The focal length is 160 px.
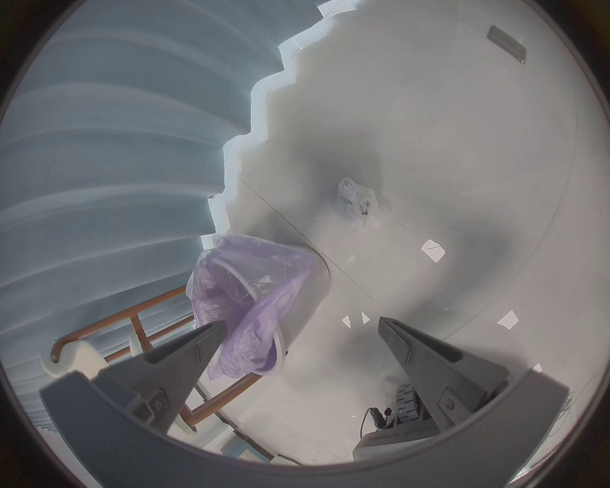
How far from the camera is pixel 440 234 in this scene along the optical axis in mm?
253

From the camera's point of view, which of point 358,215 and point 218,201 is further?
point 218,201

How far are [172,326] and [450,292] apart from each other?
1075 millimetres

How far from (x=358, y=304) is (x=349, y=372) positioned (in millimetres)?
259

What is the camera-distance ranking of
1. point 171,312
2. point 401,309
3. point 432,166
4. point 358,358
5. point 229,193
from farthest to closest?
point 171,312
point 229,193
point 358,358
point 401,309
point 432,166

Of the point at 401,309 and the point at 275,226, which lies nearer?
the point at 401,309

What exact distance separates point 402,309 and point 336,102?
0.483m

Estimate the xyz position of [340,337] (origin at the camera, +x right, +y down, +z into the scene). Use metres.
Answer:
(0.102, 0.258, 0.416)

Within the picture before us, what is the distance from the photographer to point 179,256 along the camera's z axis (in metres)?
0.563

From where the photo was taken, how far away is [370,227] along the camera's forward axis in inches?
12.55

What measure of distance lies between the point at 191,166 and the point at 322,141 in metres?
0.366

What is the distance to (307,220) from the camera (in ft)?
1.332

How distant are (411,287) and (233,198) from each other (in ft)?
1.875

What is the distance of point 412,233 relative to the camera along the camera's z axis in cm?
28.2

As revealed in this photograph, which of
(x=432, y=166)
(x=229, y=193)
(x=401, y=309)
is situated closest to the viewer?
(x=432, y=166)

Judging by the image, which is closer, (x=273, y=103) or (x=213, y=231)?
(x=273, y=103)

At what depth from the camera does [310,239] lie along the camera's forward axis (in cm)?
41.3

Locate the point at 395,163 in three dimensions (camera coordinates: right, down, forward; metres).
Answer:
(0.175, -0.156, 0.270)

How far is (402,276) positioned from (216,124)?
22.78 inches

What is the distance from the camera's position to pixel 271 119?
1.270ft

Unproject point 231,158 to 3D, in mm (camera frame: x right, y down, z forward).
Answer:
(-245, -293, 490)

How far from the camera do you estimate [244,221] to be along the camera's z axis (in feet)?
1.697

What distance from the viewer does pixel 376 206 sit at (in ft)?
0.929
